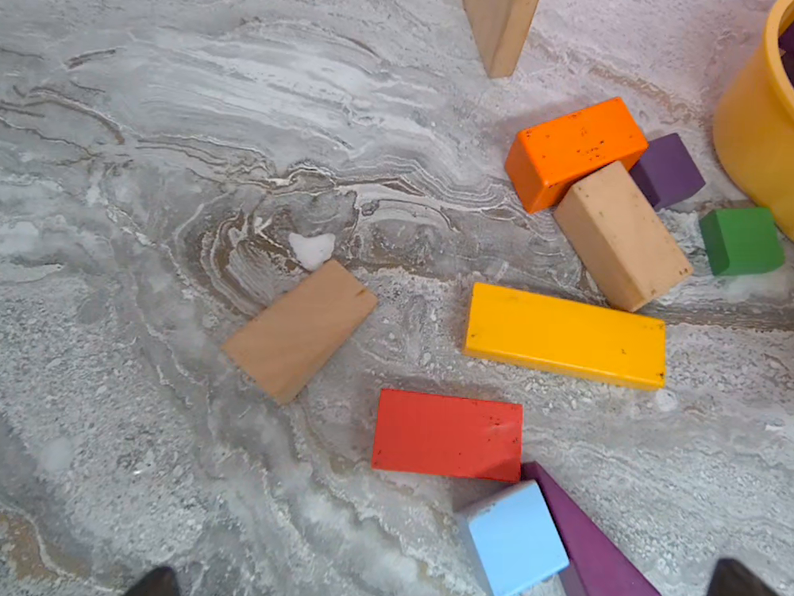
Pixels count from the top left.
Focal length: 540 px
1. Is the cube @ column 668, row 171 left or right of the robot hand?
right
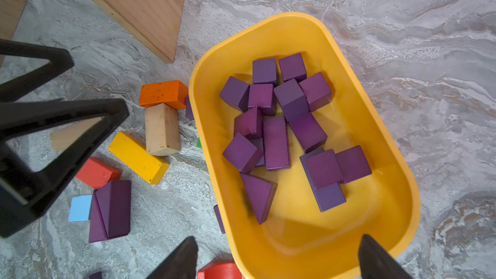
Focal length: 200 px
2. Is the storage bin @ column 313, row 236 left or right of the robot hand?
right
